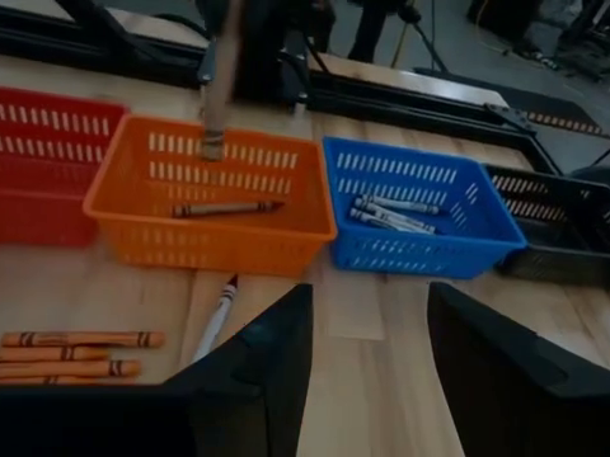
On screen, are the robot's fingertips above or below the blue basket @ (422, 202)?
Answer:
Below
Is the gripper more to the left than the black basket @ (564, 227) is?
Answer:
Yes
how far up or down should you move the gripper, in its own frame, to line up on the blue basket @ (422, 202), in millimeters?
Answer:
61 mm down
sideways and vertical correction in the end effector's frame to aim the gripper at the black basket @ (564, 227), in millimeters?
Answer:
242 mm to the right / 98 mm down
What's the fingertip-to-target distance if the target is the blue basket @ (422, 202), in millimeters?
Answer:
310 mm
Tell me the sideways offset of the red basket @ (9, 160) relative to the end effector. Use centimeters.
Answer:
26.3 cm to the left
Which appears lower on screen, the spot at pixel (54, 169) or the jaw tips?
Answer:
The jaw tips
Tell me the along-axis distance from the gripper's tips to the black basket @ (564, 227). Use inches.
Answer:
12.6 in
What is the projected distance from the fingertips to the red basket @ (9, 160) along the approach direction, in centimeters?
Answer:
22.2 cm
